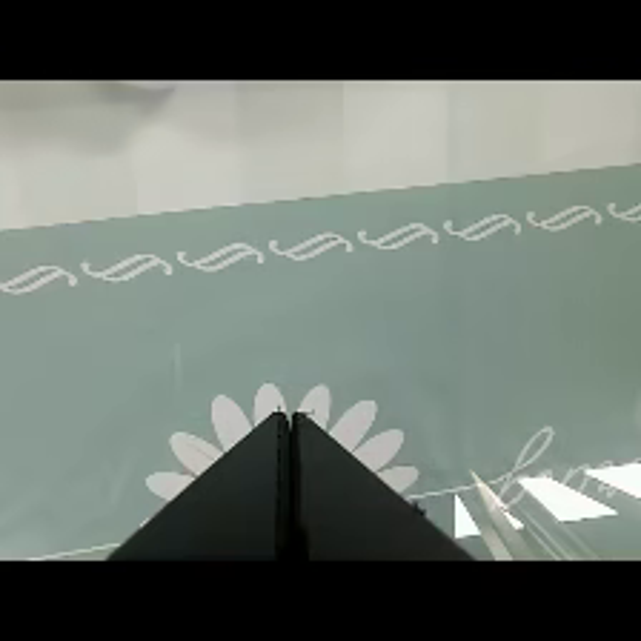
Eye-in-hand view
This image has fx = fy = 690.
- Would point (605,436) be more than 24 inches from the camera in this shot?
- No.
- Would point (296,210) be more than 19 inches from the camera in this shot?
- No.
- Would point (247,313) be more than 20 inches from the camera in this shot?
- No.
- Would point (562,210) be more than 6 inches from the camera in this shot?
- Yes.
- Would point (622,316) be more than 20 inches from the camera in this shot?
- No.
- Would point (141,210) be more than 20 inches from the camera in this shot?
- No.
